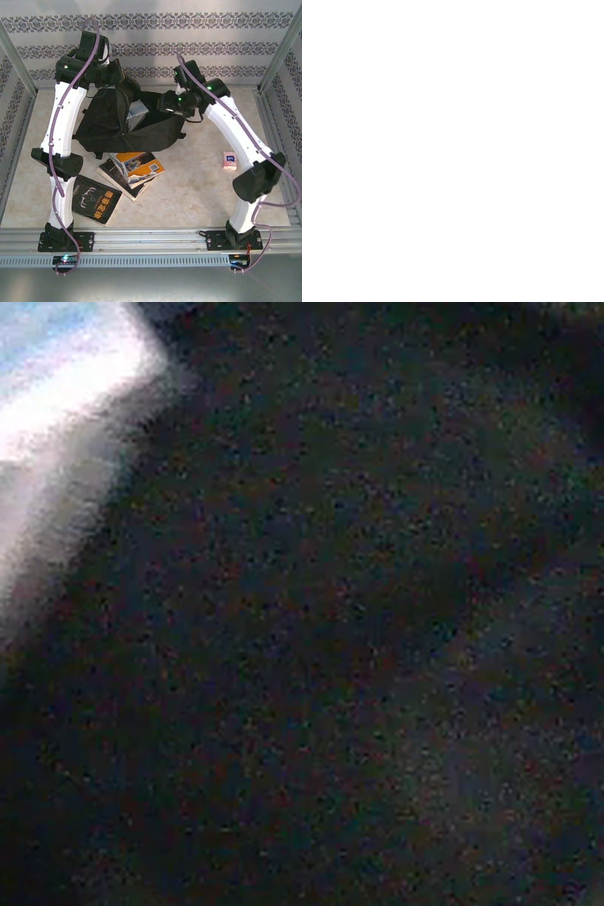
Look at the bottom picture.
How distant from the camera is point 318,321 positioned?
351 millimetres

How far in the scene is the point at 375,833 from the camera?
1.055 ft

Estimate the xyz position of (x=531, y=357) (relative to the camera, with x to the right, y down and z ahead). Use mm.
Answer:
(59, -64, 335)

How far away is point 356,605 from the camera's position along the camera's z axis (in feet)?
1.10

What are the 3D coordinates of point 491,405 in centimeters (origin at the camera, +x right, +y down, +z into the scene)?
(4.9, -5.2, 33.7)

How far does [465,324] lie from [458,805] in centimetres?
13.0

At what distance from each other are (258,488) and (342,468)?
2.4 centimetres

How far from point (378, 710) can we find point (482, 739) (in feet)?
0.09

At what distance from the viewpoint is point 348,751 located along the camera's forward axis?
328 millimetres

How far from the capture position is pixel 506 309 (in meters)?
0.34

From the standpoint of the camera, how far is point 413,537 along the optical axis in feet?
1.10

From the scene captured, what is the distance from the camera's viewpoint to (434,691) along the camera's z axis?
326 millimetres

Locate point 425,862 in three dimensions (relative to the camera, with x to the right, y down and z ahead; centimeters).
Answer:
(3.3, 6.9, 31.7)

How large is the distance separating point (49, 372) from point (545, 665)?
0.15 metres

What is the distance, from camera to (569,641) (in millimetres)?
322

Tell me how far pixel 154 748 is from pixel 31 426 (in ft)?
0.32

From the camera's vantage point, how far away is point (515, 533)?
330 millimetres
